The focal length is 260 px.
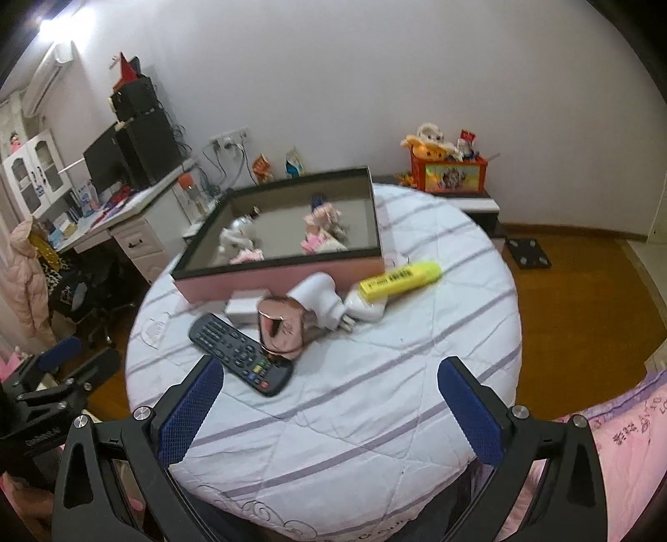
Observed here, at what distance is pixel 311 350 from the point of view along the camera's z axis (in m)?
0.253

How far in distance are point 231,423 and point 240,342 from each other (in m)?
0.091

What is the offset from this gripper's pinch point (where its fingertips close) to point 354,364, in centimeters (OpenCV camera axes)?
(2.3, 3.7, 10.3)

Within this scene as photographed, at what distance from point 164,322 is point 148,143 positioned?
1103mm

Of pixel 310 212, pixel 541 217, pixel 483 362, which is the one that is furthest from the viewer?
pixel 541 217

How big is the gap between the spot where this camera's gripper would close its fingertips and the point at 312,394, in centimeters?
11.0

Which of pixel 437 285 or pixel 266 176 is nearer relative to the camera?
pixel 437 285

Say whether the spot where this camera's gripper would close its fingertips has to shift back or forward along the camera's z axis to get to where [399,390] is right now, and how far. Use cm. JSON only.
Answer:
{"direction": "forward", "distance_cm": 7.5}

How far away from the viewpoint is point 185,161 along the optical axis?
3.688 ft

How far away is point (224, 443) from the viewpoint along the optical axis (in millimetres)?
193

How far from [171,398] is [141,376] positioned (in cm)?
28.4

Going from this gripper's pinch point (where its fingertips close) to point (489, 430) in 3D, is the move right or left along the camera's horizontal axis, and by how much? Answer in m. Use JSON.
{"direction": "right", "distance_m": 0.050}

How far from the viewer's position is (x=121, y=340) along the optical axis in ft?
4.282

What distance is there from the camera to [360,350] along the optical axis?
0.792 ft

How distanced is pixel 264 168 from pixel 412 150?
2.322 ft

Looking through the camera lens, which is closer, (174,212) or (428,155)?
(428,155)

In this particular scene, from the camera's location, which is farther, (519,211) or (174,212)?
(519,211)

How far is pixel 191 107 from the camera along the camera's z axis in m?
0.968

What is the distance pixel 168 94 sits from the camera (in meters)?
0.890

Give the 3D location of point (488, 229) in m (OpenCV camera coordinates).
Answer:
(0.696, -0.243, 0.943)

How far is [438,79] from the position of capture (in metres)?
0.797

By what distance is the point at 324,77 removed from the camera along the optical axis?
2.857 ft

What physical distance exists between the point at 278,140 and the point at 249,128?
6.58 inches

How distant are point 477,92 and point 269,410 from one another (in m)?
1.393

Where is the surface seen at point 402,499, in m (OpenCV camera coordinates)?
(0.057, 0.164, 0.140)

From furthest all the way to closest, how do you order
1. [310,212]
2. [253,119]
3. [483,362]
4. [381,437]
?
1. [253,119]
2. [310,212]
3. [483,362]
4. [381,437]

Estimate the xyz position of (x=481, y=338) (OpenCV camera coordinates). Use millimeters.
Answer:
(151, 52, 218)
